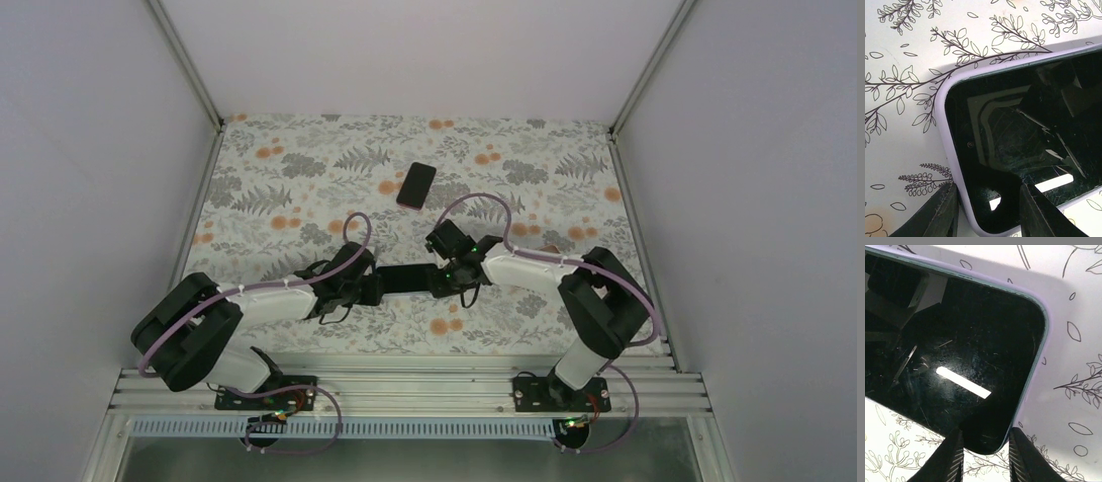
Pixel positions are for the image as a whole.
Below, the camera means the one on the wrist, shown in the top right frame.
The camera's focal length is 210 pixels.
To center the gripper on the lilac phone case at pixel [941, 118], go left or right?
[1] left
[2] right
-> [1]
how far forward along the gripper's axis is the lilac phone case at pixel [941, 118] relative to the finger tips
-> 0.5 inches
